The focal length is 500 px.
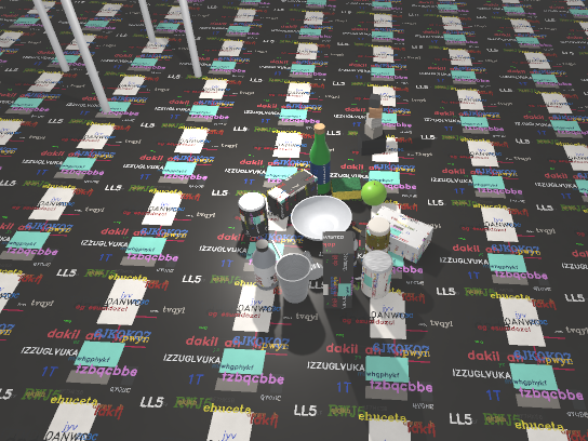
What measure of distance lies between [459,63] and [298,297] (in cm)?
136.3

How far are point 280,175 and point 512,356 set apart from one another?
0.86 m

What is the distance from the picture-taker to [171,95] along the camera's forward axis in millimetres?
1962

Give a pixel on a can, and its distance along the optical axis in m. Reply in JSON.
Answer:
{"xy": [376, 274], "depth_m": 1.187}

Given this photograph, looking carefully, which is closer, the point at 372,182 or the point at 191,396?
the point at 191,396

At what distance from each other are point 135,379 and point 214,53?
4.851ft

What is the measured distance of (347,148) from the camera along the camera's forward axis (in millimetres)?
1692

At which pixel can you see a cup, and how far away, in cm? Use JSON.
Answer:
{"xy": [294, 270], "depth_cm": 127.7}

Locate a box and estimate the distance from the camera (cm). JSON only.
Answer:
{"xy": [405, 235], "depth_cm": 132.9}

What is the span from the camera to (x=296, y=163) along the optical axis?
1.65 meters

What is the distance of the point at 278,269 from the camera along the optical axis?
1.23 metres

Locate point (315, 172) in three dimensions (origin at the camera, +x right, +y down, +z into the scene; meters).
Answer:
(0.063, -0.142, 1.485)

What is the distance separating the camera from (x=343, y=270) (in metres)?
1.14

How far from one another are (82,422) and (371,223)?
0.77 m

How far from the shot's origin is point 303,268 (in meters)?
1.26

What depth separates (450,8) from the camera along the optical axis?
243.5cm

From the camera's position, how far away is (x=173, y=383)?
114.5 centimetres

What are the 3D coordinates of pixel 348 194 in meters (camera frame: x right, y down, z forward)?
(0.164, -0.080, 1.502)

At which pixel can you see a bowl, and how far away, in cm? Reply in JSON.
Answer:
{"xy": [320, 216], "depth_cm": 146.9}

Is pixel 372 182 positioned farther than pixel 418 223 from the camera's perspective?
Yes
